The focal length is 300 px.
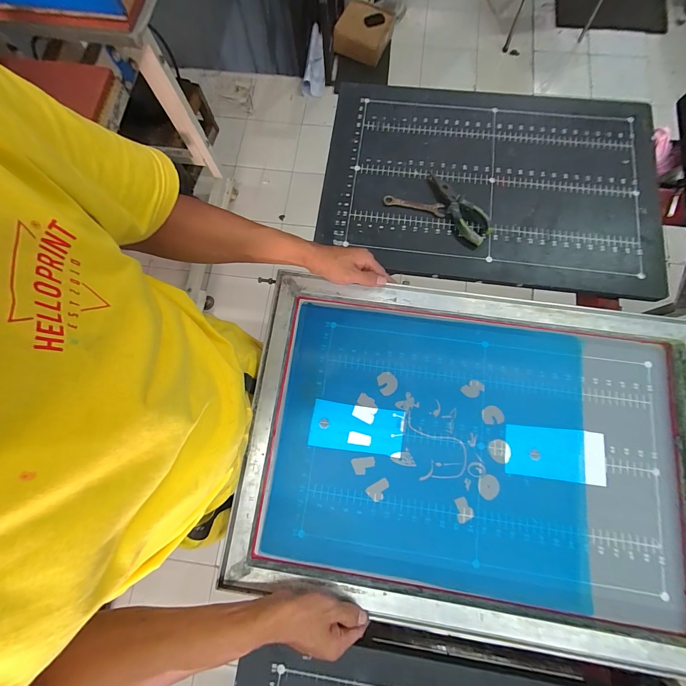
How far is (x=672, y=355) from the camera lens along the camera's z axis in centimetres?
47.2

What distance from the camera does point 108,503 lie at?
19.3 cm

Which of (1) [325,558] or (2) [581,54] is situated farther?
(2) [581,54]

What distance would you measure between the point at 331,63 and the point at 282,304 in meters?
2.199

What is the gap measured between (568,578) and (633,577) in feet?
0.287

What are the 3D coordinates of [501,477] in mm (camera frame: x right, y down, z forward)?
(236, 200, 447)

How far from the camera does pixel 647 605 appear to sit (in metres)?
0.409

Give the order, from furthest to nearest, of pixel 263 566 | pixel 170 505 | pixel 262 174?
1. pixel 262 174
2. pixel 263 566
3. pixel 170 505

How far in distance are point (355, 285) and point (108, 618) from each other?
19.86 inches

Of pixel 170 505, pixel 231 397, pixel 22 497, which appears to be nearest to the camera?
pixel 22 497

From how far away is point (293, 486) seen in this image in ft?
1.484

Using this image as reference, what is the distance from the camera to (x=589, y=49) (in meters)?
1.821

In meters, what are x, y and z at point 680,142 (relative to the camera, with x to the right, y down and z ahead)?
(0.689, -0.408, 0.613)

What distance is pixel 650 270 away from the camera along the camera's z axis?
20.26 inches

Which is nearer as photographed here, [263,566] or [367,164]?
[263,566]

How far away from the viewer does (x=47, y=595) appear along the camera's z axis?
0.544ft

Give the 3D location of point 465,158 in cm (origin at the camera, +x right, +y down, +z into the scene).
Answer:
(23.0, -34.7, 56.4)

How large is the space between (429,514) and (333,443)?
171 millimetres

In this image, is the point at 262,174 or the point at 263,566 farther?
the point at 262,174

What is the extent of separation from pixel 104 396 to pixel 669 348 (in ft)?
2.382

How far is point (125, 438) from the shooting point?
7.56 inches

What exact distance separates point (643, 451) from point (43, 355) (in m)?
0.691

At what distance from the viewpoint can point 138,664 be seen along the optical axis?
0.295 metres
